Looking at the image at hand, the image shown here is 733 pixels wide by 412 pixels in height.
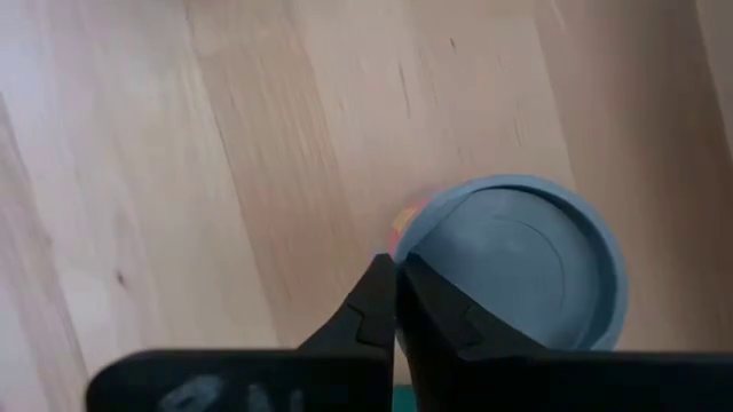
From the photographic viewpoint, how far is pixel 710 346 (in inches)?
5.42

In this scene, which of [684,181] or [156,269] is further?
[156,269]

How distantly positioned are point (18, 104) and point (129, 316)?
106 millimetres

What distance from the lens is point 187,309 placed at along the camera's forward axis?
6.46 inches

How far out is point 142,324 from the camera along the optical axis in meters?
0.166

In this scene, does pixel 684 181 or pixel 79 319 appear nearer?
pixel 684 181

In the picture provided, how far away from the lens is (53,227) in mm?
166

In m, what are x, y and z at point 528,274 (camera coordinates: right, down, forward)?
(0.047, 0.020, 0.107)

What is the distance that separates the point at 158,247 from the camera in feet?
0.534

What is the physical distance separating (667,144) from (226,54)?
0.576ft

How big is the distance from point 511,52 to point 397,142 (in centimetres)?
5.6

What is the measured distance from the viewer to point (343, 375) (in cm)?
3.4

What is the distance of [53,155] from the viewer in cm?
16.3

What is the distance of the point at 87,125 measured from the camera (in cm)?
16.1

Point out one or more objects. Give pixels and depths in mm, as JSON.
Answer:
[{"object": "can", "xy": [510, 269], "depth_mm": 106}]

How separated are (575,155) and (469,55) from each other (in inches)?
2.26

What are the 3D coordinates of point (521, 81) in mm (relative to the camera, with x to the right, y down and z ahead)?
(61, -48, 144)

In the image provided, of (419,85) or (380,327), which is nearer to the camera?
(380,327)
